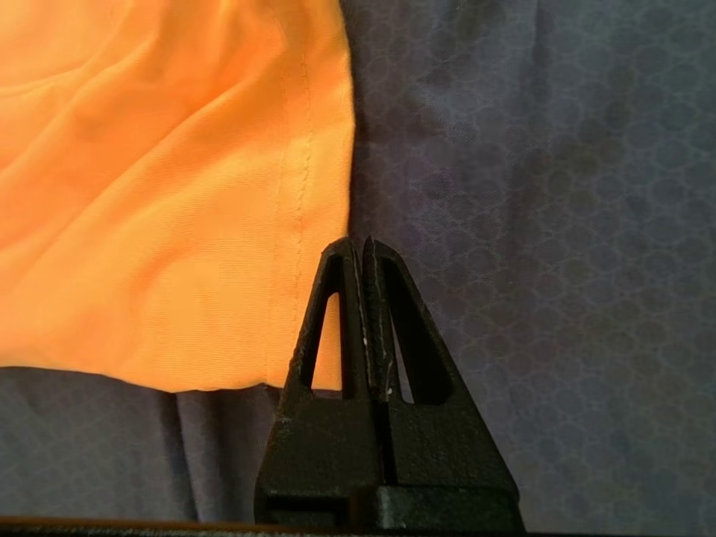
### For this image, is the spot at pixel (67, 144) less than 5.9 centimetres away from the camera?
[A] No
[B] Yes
[A]

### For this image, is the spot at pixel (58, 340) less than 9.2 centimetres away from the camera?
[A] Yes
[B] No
[B]

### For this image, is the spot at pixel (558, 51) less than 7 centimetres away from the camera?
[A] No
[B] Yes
[A]

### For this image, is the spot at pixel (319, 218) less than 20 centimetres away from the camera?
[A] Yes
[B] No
[A]

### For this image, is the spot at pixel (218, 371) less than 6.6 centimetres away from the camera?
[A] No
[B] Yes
[A]

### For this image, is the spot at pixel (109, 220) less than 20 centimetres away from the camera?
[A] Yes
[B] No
[A]

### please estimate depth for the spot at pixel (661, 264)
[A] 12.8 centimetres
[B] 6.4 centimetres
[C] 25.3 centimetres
[A]

